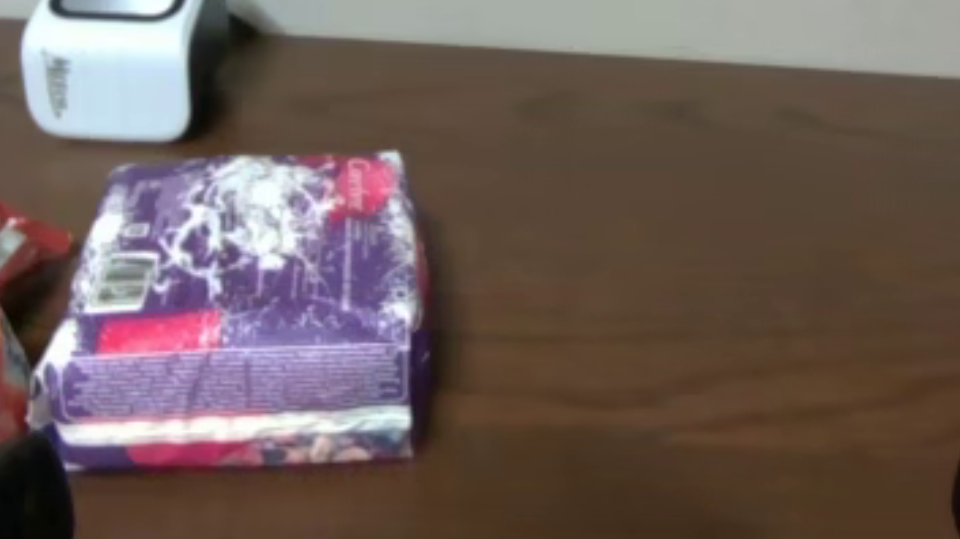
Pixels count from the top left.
Would you say the purple snack pack is wider than 7 inches? Answer: No
camera to the white barcode scanner distance pls
Roughly is fine. Don't use digits. Answer: Eighteen inches
What is the Euclidean distance between the white barcode scanner at (126, 28) and the purple snack pack at (240, 349)? Roughly is fine. Don't use digits. Answer: Ten inches
